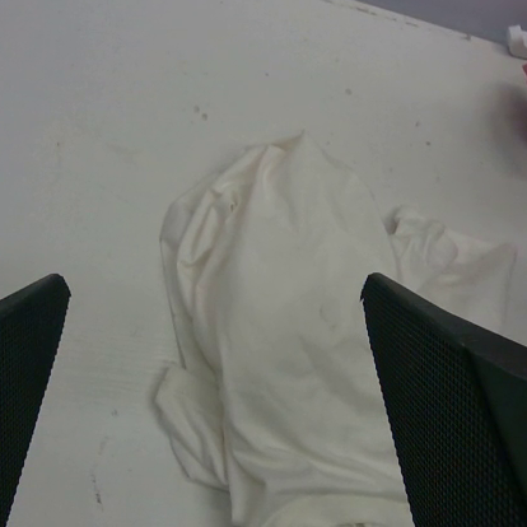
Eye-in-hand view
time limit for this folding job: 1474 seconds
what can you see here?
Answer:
a crumpled white piece of clothing or cloth on a marked white surface, two dark gripper fingers, and bits of something white and red at the right edge.
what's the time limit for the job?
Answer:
1474 seconds
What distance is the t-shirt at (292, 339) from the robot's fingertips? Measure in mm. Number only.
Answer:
218
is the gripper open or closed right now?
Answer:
it's open, with a wide gap between the two fingers.
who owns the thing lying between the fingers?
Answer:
i can't tell who owns it from a photo.
